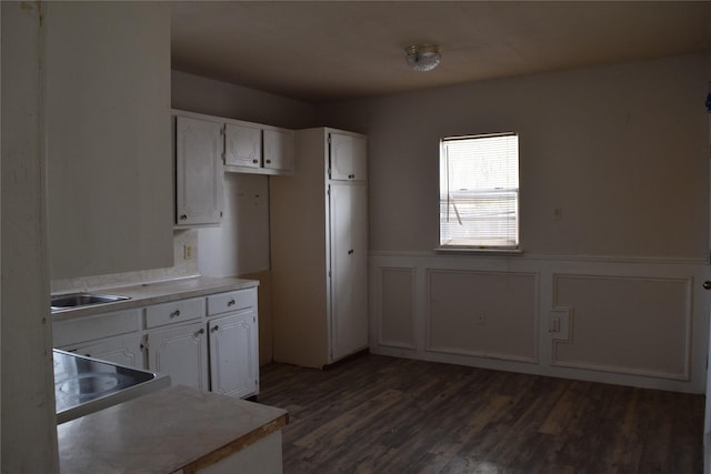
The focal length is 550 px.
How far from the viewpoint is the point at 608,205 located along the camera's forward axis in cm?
423

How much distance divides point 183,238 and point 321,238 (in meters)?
1.15

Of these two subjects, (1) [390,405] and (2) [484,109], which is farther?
(2) [484,109]

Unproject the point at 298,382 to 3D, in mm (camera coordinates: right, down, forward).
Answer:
(-462, 1175, 4422)

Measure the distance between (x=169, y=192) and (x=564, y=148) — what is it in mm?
3877

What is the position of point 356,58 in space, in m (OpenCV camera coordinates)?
(0.00, -1.25, 3.84)

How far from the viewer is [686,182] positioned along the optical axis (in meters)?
3.96

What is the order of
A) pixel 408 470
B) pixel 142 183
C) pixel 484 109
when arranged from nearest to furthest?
pixel 142 183
pixel 408 470
pixel 484 109

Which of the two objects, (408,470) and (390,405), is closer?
(408,470)

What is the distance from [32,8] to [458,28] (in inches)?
111

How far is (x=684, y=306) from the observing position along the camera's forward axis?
400cm

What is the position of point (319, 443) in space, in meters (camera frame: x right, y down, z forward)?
(-0.21, 1.22, 3.24)

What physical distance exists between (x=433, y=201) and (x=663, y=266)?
190cm

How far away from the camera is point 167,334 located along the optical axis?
328 centimetres

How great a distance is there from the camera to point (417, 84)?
4.75 metres

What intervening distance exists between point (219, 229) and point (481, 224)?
7.32 ft

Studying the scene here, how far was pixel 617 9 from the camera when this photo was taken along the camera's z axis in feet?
9.68

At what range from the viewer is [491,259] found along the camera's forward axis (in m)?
4.69

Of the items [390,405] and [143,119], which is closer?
[143,119]

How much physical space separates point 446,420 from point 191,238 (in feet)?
7.45

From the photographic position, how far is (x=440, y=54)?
3738 mm

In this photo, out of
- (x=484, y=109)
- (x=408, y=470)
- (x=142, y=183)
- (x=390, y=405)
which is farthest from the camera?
(x=484, y=109)

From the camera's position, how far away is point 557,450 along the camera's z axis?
3109 mm
